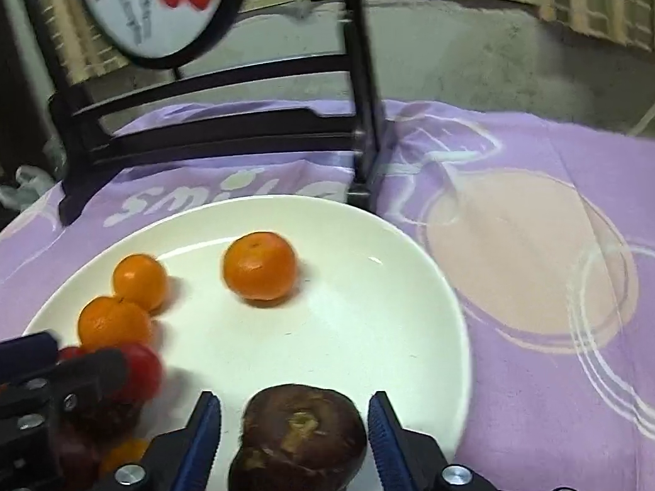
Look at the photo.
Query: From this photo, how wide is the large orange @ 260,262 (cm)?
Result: 4.2 cm.
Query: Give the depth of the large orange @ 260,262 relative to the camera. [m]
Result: 0.207 m.
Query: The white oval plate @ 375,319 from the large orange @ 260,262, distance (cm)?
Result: 6.8 cm.
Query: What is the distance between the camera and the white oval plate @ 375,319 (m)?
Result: 0.197 m.
